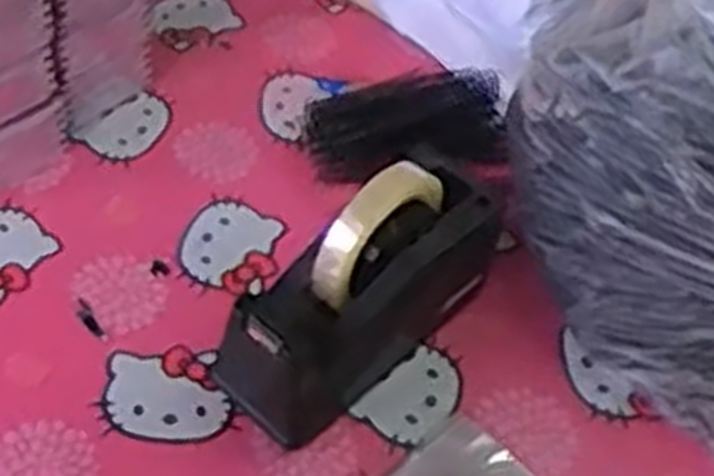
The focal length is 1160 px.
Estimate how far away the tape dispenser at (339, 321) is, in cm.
75.0
